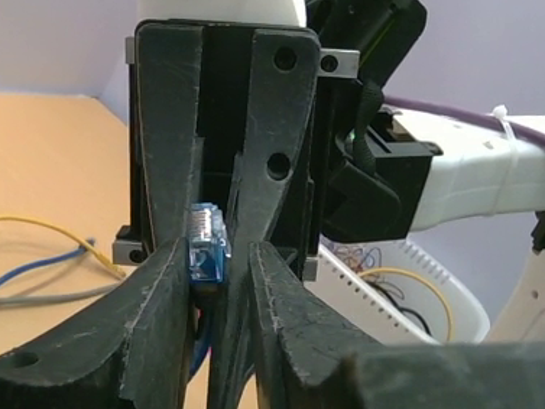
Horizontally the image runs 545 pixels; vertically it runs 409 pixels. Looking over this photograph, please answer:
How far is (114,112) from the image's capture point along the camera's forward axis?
1045 mm

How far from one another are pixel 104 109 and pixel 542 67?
71.3 centimetres

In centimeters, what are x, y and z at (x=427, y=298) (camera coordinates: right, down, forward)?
(23.1, 14.1, 87.0)

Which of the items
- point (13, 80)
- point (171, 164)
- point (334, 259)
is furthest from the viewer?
point (13, 80)

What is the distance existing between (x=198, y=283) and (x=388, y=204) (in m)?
0.165

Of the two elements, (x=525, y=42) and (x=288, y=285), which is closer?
(x=288, y=285)

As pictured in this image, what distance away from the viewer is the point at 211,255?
153 millimetres

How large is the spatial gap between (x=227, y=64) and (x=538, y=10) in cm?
72.2

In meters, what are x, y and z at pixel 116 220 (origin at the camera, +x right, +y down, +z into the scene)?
(-0.208, 0.021, 0.742)

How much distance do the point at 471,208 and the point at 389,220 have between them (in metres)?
0.077

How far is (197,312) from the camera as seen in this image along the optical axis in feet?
0.513

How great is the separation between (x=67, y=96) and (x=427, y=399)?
1.022m

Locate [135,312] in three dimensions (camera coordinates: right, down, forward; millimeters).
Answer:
(-24, 19, 98)

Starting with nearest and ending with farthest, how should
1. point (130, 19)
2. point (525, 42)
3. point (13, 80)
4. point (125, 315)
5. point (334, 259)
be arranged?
1. point (125, 315)
2. point (334, 259)
3. point (525, 42)
4. point (13, 80)
5. point (130, 19)

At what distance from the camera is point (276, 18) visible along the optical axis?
0.612 feet

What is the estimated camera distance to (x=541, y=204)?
1.234ft

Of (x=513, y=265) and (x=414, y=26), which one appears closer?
(x=414, y=26)

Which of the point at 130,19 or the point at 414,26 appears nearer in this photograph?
the point at 414,26

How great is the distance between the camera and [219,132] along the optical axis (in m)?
0.182

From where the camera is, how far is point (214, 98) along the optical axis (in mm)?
181

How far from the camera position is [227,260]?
157 millimetres

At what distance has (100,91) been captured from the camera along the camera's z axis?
1.050 metres

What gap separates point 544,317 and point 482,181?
19.4 cm
